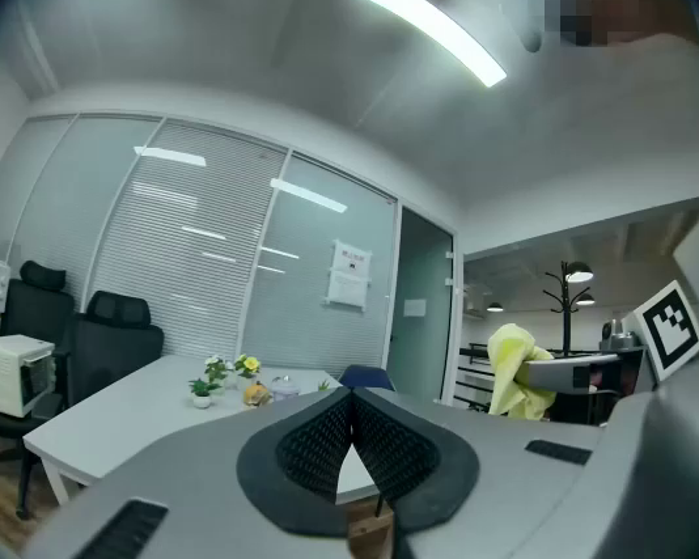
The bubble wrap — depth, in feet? I can't see the bubble wrap here.
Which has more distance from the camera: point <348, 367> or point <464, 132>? Point <464, 132>
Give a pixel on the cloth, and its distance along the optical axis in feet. <513, 372>, 0.5 ft
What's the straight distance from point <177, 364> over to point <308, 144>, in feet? Approximately 6.2 ft
